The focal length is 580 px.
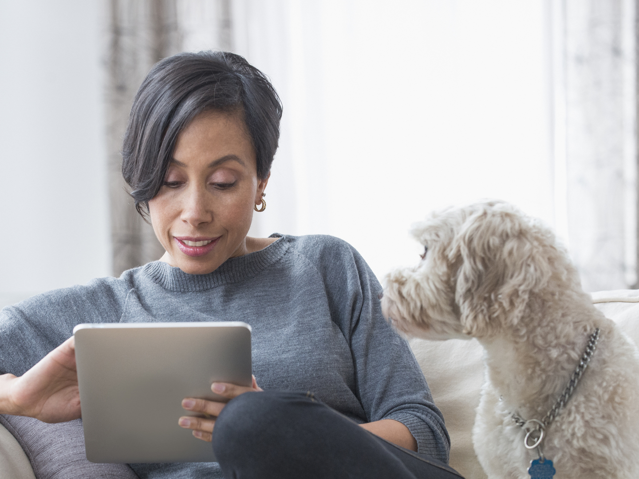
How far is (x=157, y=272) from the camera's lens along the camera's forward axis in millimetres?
1277

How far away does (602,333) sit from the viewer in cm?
92

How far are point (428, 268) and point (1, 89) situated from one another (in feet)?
8.34

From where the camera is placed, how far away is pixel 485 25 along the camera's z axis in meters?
2.77

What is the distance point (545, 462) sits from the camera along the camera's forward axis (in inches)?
34.5

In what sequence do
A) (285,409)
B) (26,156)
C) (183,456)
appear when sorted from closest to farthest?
(285,409) < (183,456) < (26,156)

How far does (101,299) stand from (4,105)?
1950 millimetres

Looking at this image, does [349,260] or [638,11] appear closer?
[349,260]

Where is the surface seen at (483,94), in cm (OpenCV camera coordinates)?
(78, -69, 279)

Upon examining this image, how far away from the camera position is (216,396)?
2.79 ft

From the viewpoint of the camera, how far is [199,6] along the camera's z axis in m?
2.65

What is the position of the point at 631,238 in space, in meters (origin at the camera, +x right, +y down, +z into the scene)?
(1.47, 0.00, 2.82)

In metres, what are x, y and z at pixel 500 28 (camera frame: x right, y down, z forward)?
(0.85, -1.00, 2.77)

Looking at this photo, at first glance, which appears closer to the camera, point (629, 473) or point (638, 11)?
point (629, 473)

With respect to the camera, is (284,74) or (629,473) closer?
(629,473)

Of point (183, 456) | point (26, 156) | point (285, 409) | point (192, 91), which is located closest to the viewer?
point (285, 409)

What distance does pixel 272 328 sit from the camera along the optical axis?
3.78 feet

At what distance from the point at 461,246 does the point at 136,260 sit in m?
2.08

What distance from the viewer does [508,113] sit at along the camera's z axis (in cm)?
279

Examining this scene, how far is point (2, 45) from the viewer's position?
2.66 meters

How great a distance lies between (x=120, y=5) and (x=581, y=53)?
7.06 ft

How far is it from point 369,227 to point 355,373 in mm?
1665

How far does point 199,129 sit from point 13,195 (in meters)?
2.02
